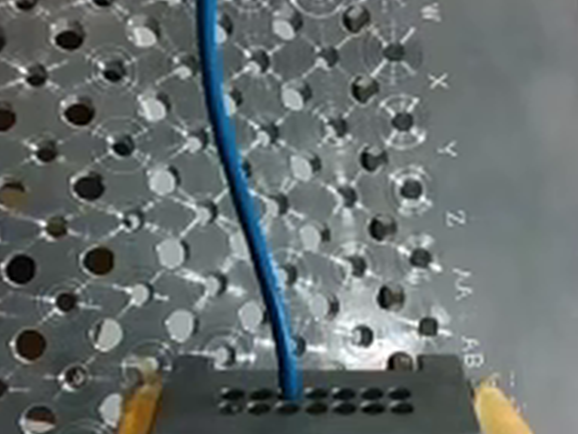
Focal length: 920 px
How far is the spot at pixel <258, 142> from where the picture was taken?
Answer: From the viewpoint of this photo, the spot at pixel <258, 142> is 25.8 cm away.
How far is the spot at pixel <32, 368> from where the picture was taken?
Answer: From the viewpoint of this photo, the spot at pixel <32, 368> is 23.8 cm away.
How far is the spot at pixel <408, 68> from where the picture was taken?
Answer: From the viewpoint of this photo, the spot at pixel <408, 68> is 27.0 cm away.
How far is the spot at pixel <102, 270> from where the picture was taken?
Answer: From the viewpoint of this photo, the spot at pixel <102, 270> is 24.6 cm away.
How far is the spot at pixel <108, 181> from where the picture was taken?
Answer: From the viewpoint of this photo, the spot at pixel <108, 181> is 24.7 cm away.
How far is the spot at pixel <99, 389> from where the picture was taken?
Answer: From the viewpoint of this photo, the spot at pixel <99, 389> is 24.1 cm away.
